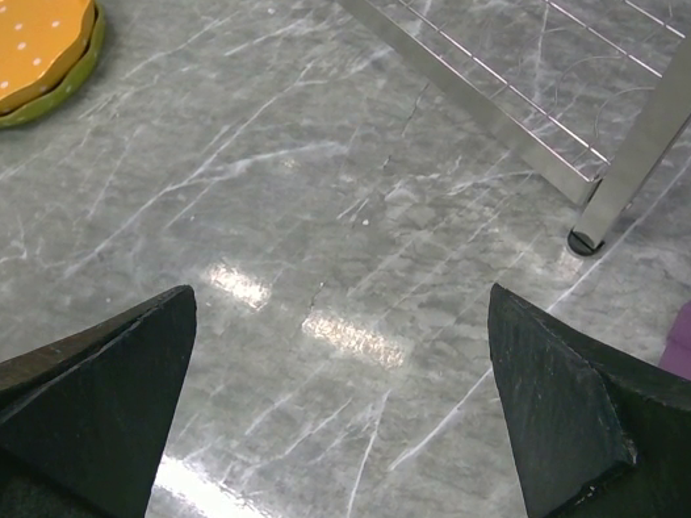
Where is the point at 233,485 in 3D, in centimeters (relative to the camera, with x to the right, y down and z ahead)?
(-7.2, 14.6, 34.0)

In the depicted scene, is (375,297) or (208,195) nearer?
(375,297)

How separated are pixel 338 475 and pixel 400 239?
16.7 cm

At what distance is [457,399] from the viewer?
0.34m

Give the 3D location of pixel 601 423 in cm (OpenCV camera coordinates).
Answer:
(3.8, 2.5, 7.7)

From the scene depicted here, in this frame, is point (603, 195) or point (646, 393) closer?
point (646, 393)

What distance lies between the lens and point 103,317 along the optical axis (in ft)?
1.31

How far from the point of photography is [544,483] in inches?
4.02

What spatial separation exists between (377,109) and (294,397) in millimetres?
243

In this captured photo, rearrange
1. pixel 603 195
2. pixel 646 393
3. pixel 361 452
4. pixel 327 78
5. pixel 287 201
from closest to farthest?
pixel 646 393 < pixel 603 195 < pixel 361 452 < pixel 287 201 < pixel 327 78

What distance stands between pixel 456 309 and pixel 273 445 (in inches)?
6.01

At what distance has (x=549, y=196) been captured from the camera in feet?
1.25

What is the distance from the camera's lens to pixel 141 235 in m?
0.42

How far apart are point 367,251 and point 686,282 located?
0.22 meters

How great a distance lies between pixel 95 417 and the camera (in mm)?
96

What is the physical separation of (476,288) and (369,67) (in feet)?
0.73

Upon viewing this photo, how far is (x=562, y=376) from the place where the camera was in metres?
0.09

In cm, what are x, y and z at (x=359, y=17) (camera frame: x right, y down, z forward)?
(1.3, -22.5, 47.1)

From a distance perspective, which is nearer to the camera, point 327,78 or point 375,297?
point 375,297

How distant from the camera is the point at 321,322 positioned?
1.221 ft

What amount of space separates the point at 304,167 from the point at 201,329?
0.496 ft

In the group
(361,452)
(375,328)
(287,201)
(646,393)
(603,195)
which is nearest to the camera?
(646,393)

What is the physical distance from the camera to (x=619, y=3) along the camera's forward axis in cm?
44.2
